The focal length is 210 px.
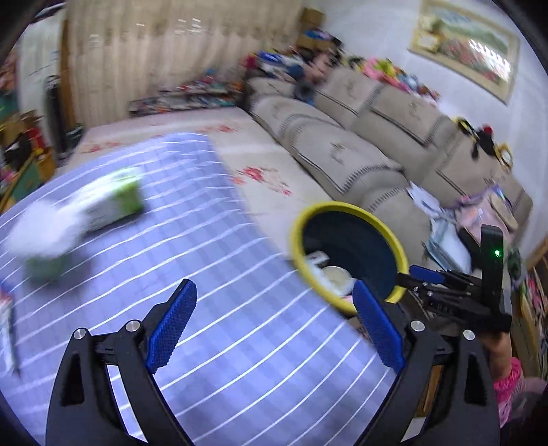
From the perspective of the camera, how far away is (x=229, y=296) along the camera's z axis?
19.4 cm

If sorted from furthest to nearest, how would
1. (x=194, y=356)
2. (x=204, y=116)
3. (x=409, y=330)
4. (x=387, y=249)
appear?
1. (x=204, y=116)
2. (x=387, y=249)
3. (x=194, y=356)
4. (x=409, y=330)

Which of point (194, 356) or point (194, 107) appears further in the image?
point (194, 107)

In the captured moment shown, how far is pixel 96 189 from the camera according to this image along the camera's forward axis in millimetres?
181

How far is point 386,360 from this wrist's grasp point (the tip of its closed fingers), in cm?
8.4

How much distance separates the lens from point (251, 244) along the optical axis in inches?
9.49

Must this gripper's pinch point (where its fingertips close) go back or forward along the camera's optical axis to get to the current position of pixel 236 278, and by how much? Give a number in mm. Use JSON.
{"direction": "forward", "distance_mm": 78}

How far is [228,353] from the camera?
0.157 meters

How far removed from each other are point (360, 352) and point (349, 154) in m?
1.097

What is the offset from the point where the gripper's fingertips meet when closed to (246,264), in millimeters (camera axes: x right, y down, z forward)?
(-28, 6, 91)

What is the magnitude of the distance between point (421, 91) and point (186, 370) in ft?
6.513

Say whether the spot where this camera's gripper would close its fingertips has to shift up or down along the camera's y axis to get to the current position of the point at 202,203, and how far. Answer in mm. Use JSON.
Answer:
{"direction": "up", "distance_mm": 64}

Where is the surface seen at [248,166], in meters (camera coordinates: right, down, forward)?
(-0.155, -0.376, 1.294)

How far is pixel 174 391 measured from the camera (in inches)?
4.72

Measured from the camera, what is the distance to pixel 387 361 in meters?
0.063

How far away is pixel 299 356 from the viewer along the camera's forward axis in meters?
0.167

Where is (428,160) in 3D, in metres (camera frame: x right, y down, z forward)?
(1.040, -0.439, 1.070)

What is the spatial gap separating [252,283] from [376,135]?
159.5 centimetres

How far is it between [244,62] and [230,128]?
124.6 cm

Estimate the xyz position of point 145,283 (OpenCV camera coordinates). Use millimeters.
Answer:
(-128, 57, 178)

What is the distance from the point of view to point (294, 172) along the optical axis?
1.349 meters

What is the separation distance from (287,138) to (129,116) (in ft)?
6.239

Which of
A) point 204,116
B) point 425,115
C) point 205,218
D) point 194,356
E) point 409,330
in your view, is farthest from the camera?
point 204,116

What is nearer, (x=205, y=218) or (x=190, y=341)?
(x=190, y=341)

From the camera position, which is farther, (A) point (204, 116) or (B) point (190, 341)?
(A) point (204, 116)

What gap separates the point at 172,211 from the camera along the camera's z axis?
246 millimetres

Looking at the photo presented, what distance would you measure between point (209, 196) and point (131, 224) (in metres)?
0.112
